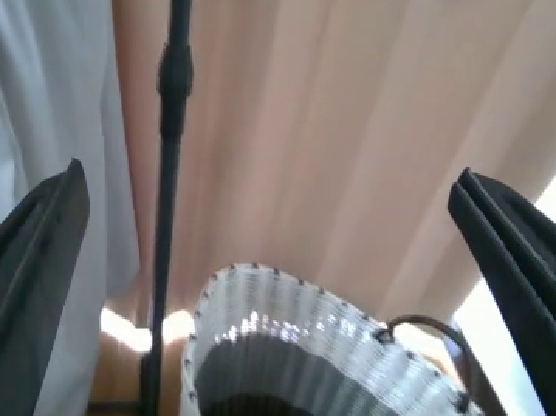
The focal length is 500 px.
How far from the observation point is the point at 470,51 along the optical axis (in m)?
0.812

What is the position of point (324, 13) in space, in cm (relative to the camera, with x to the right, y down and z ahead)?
(6.8, -29.3, 76.9)

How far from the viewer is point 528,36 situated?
795 millimetres

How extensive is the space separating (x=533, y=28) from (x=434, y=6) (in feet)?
0.505

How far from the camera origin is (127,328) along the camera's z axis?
114.0 centimetres

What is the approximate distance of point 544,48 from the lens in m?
0.808

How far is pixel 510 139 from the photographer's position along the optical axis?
3.031 ft

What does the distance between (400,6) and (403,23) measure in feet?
0.093

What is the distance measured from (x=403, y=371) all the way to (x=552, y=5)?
59.2 centimetres

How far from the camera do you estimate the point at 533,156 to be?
0.942 metres

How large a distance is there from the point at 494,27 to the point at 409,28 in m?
0.126

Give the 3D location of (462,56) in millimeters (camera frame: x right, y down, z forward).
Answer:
(286, -238, 819)

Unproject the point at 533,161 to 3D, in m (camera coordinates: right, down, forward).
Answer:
(0.456, -0.083, 0.949)

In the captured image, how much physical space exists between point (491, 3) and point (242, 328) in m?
0.666

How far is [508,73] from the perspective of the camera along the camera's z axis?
2.746 ft

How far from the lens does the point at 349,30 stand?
78.3cm

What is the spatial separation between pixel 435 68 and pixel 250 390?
684 millimetres

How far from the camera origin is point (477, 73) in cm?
83.7
